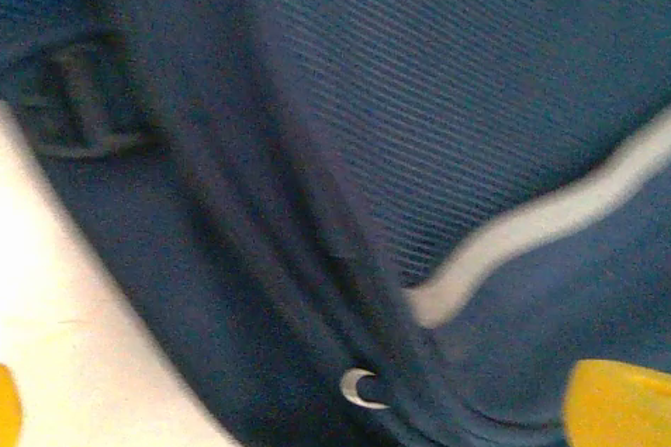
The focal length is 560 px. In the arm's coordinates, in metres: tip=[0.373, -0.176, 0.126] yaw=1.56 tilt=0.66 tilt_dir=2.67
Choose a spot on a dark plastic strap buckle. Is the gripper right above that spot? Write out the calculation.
Dark plastic strap buckle: at (68, 122)
Going straight down, the gripper lands at: (210, 336)
Error right in the image: about -0.042 m
Error up in the image: about 0.062 m
Image right, in the arm's axes = (cos(yaw), sin(yaw)) = (cos(1.56), sin(1.56)) = (0.011, 1.000)
Image up, in the arm's axes = (-sin(yaw), cos(yaw)) = (-1.000, 0.011)
Move = error right * image right + error up * image up = -0.042 * (0.011, 1.000) + 0.062 * (-1.000, 0.011) = (-0.062, -0.041) m
Target = tip + move = (0.373, -0.176) + (-0.062, -0.041) = (0.311, -0.217) m
Distance to move = sqrt((-0.062)^2 + (-0.041)^2) = 0.074 m
Lined up (within 0.02 m)? 0.074 >= 0.02, so no
